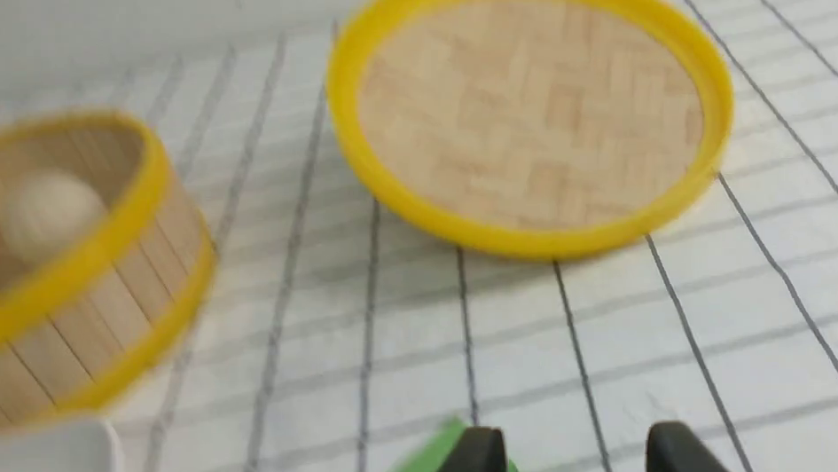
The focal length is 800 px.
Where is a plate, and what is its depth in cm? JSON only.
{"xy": [528, 88], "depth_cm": 47.8}
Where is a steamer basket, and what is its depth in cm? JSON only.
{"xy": [87, 317], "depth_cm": 37.4}
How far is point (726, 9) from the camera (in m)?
0.606
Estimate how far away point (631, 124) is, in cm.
43.7
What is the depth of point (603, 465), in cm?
29.7
